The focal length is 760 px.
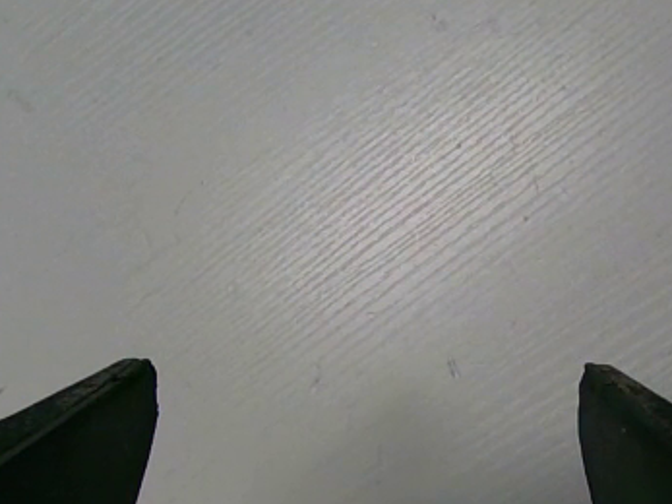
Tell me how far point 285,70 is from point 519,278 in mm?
114

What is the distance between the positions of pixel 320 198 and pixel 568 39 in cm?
10.3

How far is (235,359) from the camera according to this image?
10.92 inches

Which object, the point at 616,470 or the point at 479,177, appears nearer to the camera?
the point at 616,470

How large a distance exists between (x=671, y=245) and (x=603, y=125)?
0.155 ft

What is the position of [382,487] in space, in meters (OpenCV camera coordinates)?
(0.016, 0.082, 0.261)

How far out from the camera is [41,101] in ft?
1.000

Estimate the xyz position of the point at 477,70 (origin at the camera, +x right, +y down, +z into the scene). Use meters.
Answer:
(0.050, -0.064, 0.270)

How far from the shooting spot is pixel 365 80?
27.8 centimetres

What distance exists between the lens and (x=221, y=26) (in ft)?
0.959

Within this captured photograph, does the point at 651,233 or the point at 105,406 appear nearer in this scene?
the point at 105,406

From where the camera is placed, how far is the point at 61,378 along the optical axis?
29.1 cm

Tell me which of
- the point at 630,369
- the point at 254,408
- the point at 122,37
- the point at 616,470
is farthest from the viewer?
the point at 122,37

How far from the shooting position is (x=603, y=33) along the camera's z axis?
0.859 ft

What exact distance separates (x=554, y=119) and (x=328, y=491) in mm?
153

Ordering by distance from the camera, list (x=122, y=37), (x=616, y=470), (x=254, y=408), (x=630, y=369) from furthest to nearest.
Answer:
(x=122, y=37)
(x=254, y=408)
(x=630, y=369)
(x=616, y=470)

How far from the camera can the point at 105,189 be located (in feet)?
0.968

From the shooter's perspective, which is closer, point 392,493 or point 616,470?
point 616,470

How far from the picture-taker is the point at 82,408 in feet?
0.389

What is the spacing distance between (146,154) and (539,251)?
14.9 centimetres

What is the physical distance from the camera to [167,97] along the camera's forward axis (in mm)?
294

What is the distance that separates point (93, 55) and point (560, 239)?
0.189m

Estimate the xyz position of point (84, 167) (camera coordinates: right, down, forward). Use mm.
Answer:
(-95, -32, 298)
